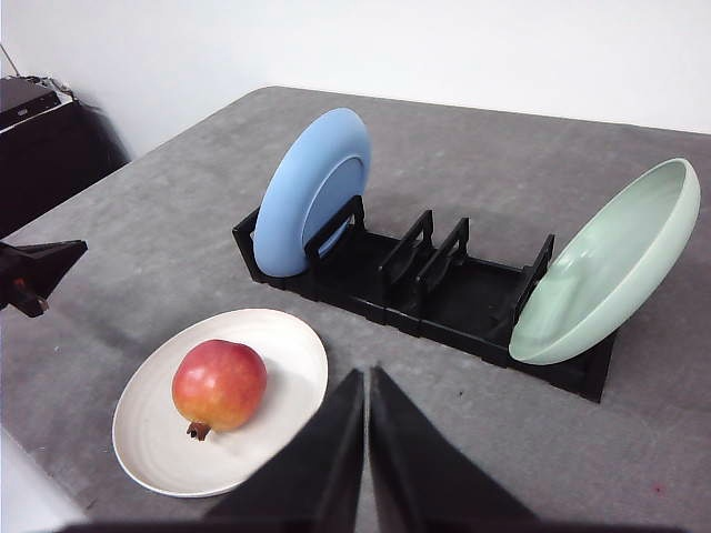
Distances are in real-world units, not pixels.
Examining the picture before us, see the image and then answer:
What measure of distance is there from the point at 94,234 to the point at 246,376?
0.466m

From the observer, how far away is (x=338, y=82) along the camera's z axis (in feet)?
3.286

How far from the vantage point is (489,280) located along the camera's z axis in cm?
54.0

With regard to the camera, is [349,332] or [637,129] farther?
[637,129]

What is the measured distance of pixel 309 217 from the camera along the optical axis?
498 mm

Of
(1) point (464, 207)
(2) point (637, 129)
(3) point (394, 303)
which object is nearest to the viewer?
(3) point (394, 303)

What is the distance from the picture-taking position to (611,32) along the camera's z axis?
0.681 meters

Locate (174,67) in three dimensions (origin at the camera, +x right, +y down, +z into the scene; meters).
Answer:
(-0.475, -0.494, 1.261)

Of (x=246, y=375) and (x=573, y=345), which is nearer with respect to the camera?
(x=573, y=345)

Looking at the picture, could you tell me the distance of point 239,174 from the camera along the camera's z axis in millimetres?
829

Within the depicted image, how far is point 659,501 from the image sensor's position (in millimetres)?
357

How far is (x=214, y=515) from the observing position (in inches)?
2.62

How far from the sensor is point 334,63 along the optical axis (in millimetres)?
979

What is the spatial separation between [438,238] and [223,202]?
34.8 cm

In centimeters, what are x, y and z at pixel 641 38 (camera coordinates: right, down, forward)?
(36.4, -29.9, 66.5)

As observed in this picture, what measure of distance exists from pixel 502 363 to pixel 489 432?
0.068 m

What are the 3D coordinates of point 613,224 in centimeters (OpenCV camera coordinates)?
(22.5, -3.6, 45.7)

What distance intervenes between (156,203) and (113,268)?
155mm

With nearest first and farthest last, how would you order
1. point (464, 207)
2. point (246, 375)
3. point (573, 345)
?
point (573, 345) < point (246, 375) < point (464, 207)

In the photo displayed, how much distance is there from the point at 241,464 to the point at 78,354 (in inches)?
10.58

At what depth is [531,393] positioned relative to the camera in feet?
1.438

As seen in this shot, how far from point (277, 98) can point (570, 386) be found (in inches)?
33.64
